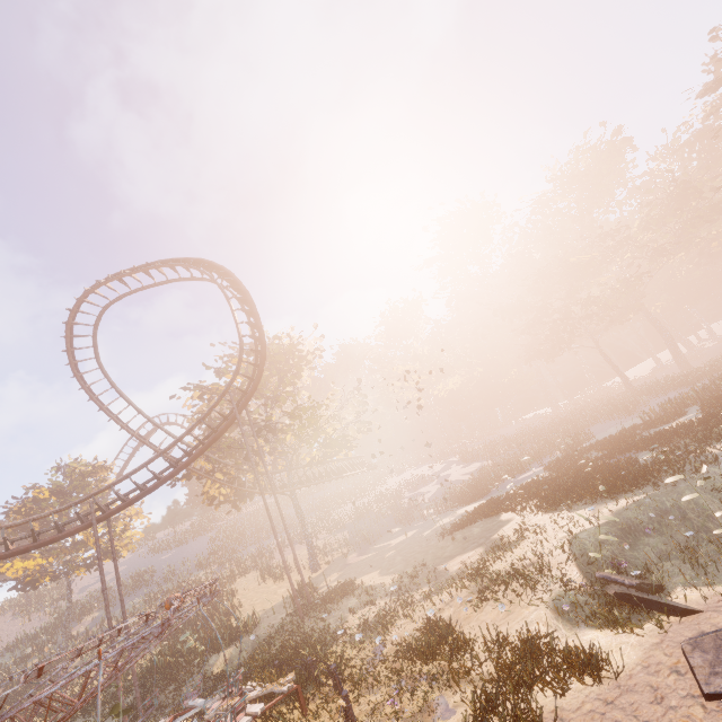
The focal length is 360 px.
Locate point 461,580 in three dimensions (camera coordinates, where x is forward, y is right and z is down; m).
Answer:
(12.59, 3.52, 7.65)

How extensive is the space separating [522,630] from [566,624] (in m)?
1.03

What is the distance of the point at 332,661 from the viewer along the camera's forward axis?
465 inches

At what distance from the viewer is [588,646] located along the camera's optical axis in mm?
7594

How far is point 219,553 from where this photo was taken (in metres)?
45.8

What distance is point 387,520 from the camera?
3381cm

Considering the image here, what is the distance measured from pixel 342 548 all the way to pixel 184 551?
36619 mm

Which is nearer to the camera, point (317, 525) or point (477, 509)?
point (477, 509)

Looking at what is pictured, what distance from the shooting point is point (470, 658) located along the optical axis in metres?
8.13

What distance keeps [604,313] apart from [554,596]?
50.2 metres

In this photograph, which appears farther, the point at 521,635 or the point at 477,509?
the point at 477,509

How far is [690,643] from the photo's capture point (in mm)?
6266

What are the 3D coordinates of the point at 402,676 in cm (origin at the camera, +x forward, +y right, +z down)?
(913, 104, 798)

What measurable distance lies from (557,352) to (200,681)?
5362cm

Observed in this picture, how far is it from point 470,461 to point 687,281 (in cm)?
5573

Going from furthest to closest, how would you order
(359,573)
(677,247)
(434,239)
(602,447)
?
(434,239) → (677,247) → (602,447) → (359,573)

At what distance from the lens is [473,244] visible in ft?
220

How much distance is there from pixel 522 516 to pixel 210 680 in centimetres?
1618

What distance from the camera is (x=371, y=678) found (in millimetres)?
9805

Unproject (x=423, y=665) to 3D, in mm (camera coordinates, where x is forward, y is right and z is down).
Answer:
(9109, 1580, 7672)

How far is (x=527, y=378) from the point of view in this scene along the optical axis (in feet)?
206

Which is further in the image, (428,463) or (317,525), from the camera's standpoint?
(428,463)

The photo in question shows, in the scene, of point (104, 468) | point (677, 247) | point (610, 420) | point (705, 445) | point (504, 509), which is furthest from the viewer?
point (677, 247)
